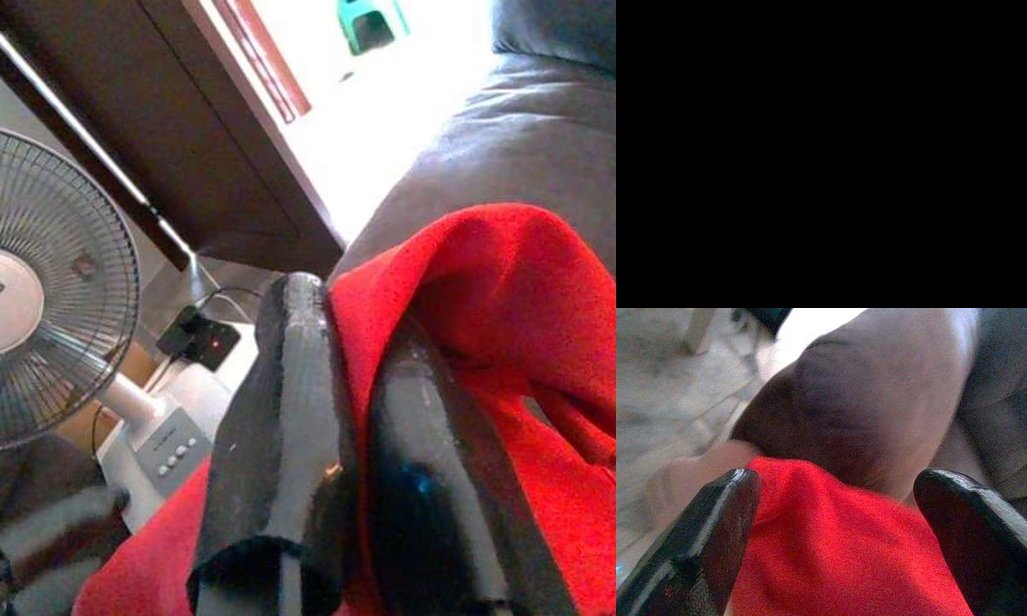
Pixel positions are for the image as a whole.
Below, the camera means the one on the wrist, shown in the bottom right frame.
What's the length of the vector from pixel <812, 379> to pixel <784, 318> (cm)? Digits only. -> 65.3
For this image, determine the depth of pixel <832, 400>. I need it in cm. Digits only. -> 26.7
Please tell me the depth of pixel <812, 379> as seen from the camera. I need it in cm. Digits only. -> 27.0
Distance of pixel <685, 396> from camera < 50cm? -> No
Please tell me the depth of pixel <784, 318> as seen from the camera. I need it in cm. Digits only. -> 80.5
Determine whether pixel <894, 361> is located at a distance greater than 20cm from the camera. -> Yes
